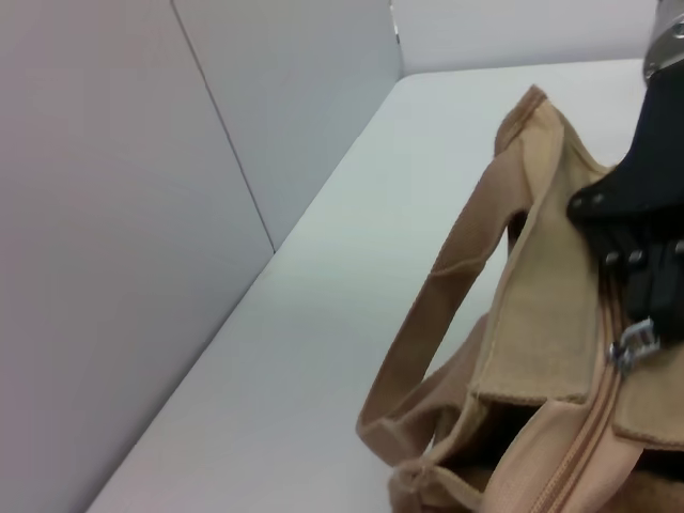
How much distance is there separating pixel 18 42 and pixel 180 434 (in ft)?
0.99

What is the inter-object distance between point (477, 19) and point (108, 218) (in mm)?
574

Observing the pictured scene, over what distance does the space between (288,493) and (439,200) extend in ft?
1.11

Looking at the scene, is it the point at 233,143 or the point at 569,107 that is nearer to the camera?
the point at 233,143

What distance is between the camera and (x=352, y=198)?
71.2 centimetres

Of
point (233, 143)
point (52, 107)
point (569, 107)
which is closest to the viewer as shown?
point (52, 107)

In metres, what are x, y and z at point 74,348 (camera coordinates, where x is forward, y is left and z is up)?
(0.461, 0.183, -0.063)

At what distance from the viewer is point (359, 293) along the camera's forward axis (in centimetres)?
58.8

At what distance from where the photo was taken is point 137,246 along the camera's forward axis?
1.652ft

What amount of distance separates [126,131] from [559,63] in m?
0.57

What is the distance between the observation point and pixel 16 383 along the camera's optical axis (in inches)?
16.73

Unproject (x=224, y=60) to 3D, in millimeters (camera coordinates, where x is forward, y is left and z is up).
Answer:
(577, 97, 176)

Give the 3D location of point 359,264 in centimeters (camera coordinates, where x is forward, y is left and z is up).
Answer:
(61.9, -2.3, -0.5)

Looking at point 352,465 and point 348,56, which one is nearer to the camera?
point 352,465

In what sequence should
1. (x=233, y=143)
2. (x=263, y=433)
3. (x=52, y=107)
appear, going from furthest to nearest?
(x=233, y=143)
(x=263, y=433)
(x=52, y=107)

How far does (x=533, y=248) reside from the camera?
0.936 ft

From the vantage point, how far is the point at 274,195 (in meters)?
0.66

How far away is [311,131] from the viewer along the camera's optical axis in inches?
28.27

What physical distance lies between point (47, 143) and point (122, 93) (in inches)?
2.98

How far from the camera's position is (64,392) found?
45.8cm

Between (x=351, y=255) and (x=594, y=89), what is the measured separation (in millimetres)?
360

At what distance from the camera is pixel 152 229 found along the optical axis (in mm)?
516

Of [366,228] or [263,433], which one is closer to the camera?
[263,433]
